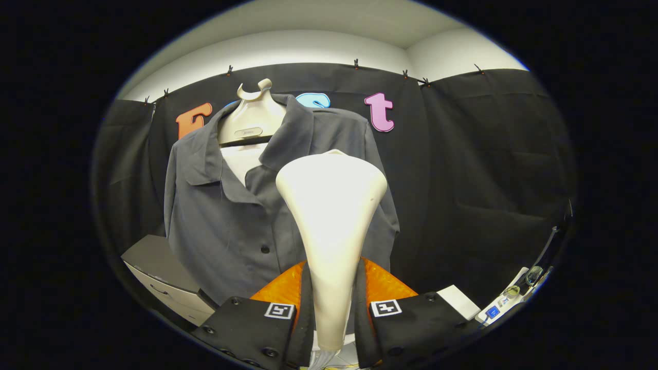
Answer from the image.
Question: How far back from the lens is the shirt at [231, 216]?
Answer: Estimated at 23 centimetres.

Question: Please compute the straight-line distance between the shirt at [231, 216] and the dark button at [264, 250].
Answer: About 9 centimetres.

Question: The spot at [349, 134] and the spot at [466, 213]: which one is nearer to the camera?
Answer: The spot at [349, 134] is nearer the lens.

Question: Verify: the dark button at [264, 250] has smaller depth from the camera than the spot at [333, 249]. Yes or no?
Answer: no

Question: Camera-to-spot at [247, 161] range?
Answer: The spot at [247, 161] sits about 24 centimetres away.

